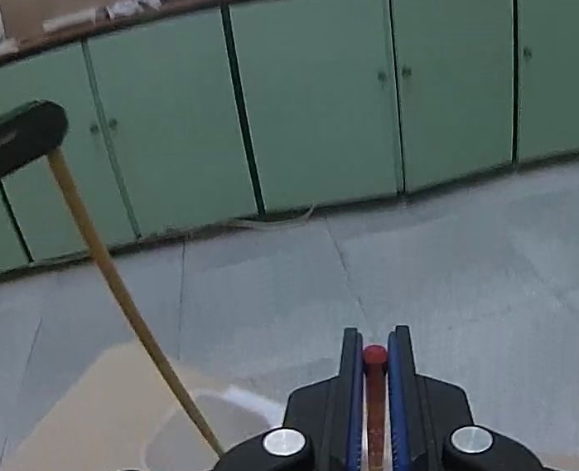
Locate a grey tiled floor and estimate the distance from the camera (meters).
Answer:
(539,293), 1.219 meters

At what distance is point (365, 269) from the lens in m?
1.454

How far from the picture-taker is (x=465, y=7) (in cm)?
142.5

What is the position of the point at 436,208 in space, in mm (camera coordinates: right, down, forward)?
(495, -90, 1675)

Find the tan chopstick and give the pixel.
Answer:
[125, 302]

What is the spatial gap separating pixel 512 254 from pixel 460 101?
21.55 inches

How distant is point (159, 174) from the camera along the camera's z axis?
62.87 inches

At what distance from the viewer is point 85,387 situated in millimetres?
504

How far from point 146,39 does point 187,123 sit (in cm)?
29.1

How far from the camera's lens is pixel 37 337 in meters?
1.411

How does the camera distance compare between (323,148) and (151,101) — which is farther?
(323,148)

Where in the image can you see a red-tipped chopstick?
(373,422)

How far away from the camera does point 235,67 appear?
1.457m

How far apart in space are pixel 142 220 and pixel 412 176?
92.7 centimetres

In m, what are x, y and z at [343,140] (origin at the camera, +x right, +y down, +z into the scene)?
(0.169, -0.302, 1.599)

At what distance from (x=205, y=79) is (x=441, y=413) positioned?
1.488 m

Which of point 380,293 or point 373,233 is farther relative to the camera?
point 373,233

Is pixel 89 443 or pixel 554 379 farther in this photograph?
pixel 554 379

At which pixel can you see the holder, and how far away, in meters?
(224, 405), 0.307 meters

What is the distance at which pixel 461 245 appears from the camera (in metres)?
1.471

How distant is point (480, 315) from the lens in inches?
47.22
